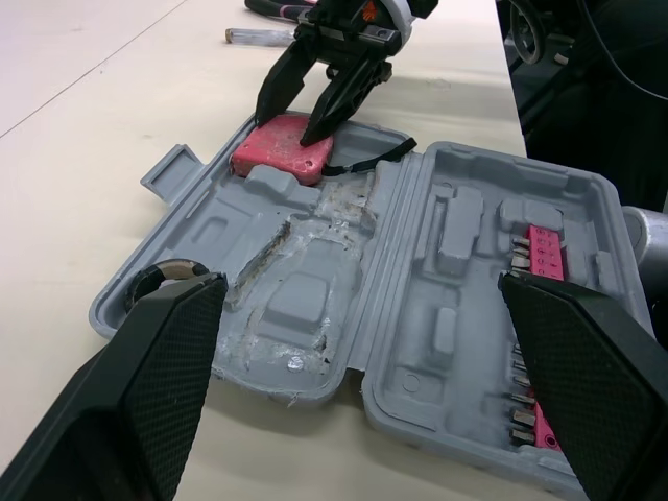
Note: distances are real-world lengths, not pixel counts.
If I drew a straight line from the point at column 253, row 407 to the point at column 245, row 159, how long would it be?
15 cm.
What's the range from the camera to the point at column 355, row 424?
17 cm.
Along the viewing direction, how far away is the point at column 245, row 159?
26 cm.
What's the camera depth reading for the point at column 603, row 351?
6 cm.
Who's closer to the camera, the point at column 553, row 359 or the point at column 253, row 407?
The point at column 553, row 359.
distance from camera to the point at column 646, row 313?
19 cm.
Does the point at column 418, row 254 lie beyond 30 cm of the camera? (Y/N)
N.
